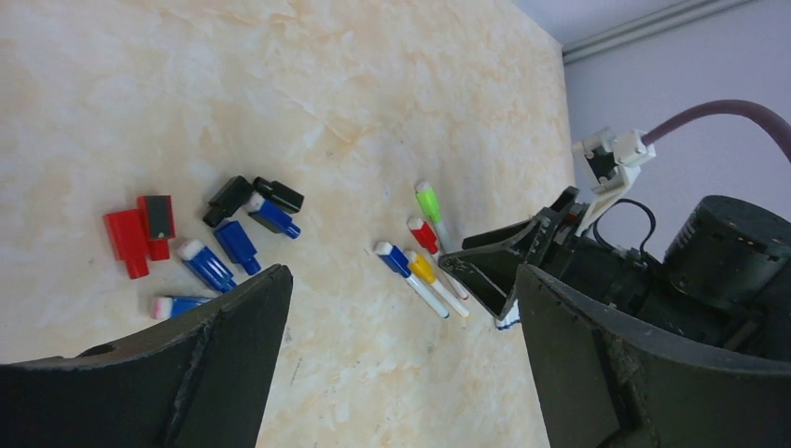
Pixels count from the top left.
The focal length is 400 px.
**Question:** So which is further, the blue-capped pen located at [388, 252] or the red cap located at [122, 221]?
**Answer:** the blue-capped pen

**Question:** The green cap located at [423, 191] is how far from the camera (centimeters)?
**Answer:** 38 centimeters

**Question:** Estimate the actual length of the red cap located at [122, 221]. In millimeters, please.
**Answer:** 33 millimeters

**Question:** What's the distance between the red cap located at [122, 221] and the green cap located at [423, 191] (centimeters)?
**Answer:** 24 centimeters

